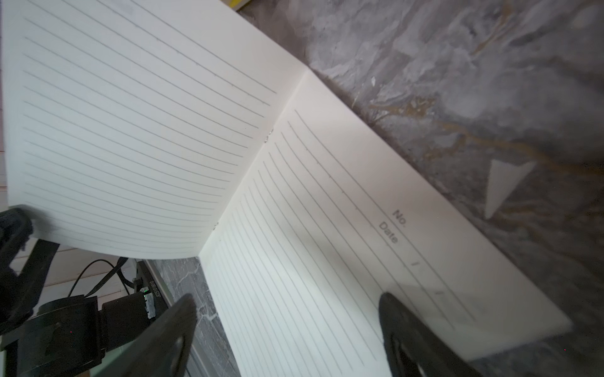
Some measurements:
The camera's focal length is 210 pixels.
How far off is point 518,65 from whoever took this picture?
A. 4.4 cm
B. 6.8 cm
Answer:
B
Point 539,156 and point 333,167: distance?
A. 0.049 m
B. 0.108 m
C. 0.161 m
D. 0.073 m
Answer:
D
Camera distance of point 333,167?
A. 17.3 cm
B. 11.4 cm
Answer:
B
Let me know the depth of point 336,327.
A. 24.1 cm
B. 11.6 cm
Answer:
B
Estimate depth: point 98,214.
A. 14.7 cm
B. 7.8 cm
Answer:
A
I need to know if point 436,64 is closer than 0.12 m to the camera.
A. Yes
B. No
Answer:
A
